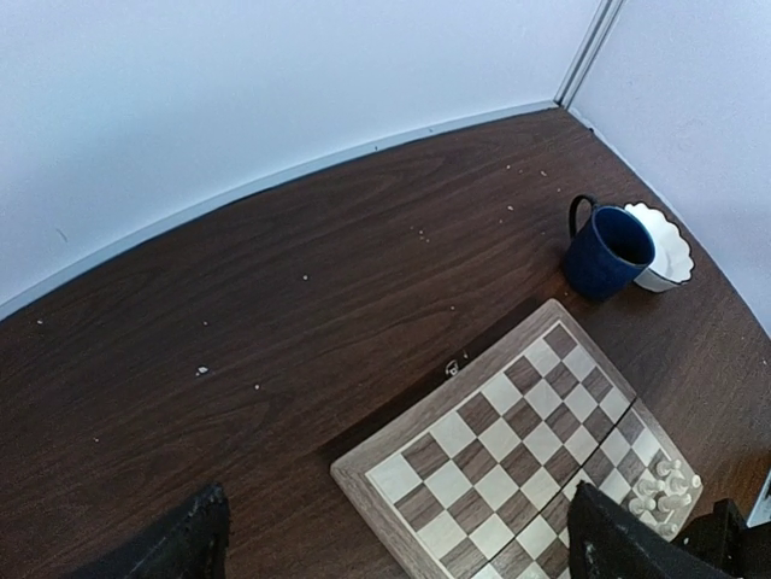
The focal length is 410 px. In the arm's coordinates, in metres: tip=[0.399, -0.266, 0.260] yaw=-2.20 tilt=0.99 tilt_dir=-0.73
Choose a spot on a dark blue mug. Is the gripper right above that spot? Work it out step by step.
Dark blue mug: at (593, 258)
Going straight down, the gripper lands at: (354, 523)
Error right in the picture ~ 0.243 m
Error up in the picture ~ 0.255 m
Picture right, in the arm's axes = (cos(yaw), sin(yaw)) = (cos(-2.20), sin(-2.20)) = (-0.589, -0.808)
Picture up, in the arm's axes = (-sin(yaw), cos(yaw)) = (0.808, -0.589)
Move = error right * picture right + error up * picture up = 0.243 * (-0.589, -0.808) + 0.255 * (0.808, -0.589) = (0.063, -0.347) m
New position = tip + move = (0.399, -0.266) + (0.063, -0.347) = (0.462, -0.613) m
Distance to move = sqrt(0.063**2 + (-0.347)**2) = 0.353 m
Lined up (within 0.02 m)? 0.353 >= 0.02, so no
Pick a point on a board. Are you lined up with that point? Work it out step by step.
Board: at (464, 485)
Going straight down, the gripper lands at: (354, 523)
Error right in the picture ~ 0.087 m
Error up in the picture ~ 0.031 m
Picture right, in the arm's axes = (cos(yaw), sin(yaw)) = (cos(-2.20), sin(-2.20)) = (-0.589, -0.808)
Picture up, in the arm's axes = (-sin(yaw), cos(yaw)) = (0.808, -0.589)
Move = error right * picture right + error up * picture up = 0.087 * (-0.589, -0.808) + 0.031 * (0.808, -0.589) = (-0.026, -0.089) m
New position = tip + move = (0.399, -0.266) + (-0.026, -0.089) = (0.373, -0.355) m
Distance to move = sqrt((-0.026)**2 + (-0.089)**2) = 0.093 m
Lined up (within 0.02 m)? 0.093 >= 0.02, so no
